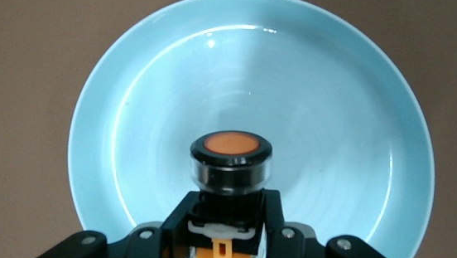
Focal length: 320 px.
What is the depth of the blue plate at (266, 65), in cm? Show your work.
True span ~ 17.5 cm
Opposite edges: (76, 106), (430, 139)
Apparent span = sqrt((430 - 76)**2 + (139 - 106)**2) = 356 px
Depth = focal length * true span / apparent span = 320 * 17.5 / 356 = 15.7 cm
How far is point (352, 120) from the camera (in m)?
0.161
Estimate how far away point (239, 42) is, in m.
0.163
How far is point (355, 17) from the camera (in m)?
0.161
